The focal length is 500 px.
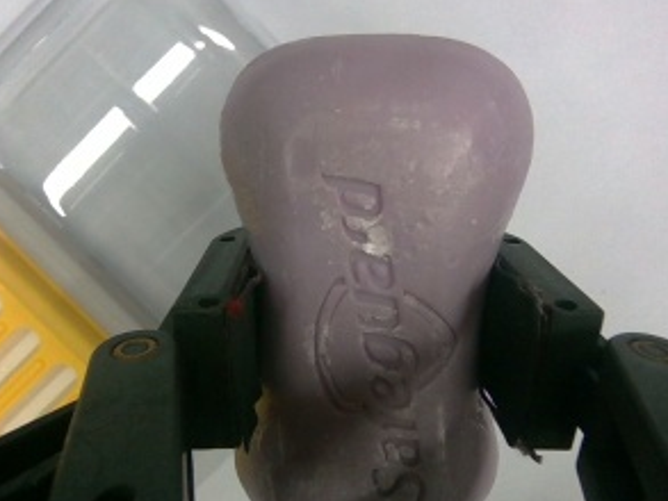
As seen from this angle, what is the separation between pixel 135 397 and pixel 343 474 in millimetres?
38

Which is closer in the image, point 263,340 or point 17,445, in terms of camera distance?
point 17,445

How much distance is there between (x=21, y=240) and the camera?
0.142m

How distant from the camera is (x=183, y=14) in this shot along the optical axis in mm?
164

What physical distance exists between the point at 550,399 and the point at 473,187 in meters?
0.034

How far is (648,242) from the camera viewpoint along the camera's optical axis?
7.17 inches

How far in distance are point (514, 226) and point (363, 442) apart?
0.398ft

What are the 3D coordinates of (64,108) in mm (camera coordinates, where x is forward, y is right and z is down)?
(164, -91, -48)

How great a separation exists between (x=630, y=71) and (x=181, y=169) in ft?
0.526

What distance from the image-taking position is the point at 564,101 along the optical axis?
0.574 feet

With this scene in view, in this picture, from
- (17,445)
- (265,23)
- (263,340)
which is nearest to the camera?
(17,445)

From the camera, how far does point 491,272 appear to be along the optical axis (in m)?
0.086

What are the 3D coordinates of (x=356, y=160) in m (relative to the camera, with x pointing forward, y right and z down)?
(0.073, 0.003, -0.013)

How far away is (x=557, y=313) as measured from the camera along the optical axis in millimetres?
71

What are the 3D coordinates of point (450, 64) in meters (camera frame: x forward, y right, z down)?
(0.075, 0.017, -0.028)

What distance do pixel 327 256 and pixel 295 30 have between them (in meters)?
0.118

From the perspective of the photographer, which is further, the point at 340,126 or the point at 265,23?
the point at 265,23

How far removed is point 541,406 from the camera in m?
0.075

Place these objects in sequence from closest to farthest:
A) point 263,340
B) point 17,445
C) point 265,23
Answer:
point 17,445 < point 263,340 < point 265,23

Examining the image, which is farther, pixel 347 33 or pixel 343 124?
pixel 347 33

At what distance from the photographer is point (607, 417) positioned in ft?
0.227

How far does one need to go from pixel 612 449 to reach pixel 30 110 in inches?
7.31

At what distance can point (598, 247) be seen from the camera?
7.13 inches
